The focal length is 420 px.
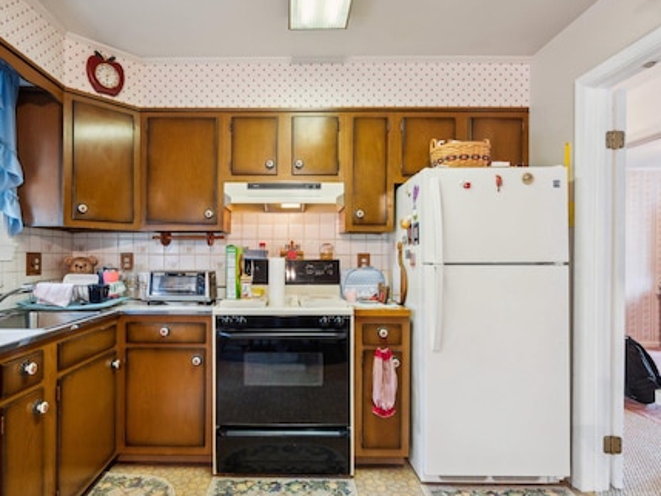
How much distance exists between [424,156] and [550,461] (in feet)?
5.91

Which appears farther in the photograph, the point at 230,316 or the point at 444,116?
the point at 444,116

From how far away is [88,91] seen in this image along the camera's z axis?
7.76 ft

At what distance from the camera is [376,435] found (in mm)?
2338

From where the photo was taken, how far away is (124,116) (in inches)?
99.7

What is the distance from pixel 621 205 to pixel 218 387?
227 cm

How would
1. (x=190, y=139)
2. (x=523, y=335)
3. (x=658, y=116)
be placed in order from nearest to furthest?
(x=523, y=335) → (x=190, y=139) → (x=658, y=116)

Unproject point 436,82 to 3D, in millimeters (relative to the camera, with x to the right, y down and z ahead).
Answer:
(653, -1047, 2817)

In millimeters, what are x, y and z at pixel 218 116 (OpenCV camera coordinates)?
(-727, -835, 2657)

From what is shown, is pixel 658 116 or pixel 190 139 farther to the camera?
pixel 658 116

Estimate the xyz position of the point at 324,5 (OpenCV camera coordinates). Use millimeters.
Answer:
(-42, -1130, 2023)

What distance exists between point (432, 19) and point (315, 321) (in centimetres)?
172

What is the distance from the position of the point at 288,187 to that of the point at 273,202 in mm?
164

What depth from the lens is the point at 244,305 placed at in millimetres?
2324

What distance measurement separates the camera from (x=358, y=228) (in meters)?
2.74

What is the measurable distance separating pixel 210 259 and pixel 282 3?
5.28ft

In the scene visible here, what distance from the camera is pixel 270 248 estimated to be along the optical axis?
2.92m

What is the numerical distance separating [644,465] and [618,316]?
0.95m

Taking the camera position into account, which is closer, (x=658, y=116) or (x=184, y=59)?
(x=184, y=59)

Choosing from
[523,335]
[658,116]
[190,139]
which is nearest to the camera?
[523,335]

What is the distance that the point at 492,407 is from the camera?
86.1 inches

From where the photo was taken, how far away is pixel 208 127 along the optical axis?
2.66 metres

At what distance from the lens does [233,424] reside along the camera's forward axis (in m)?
2.21
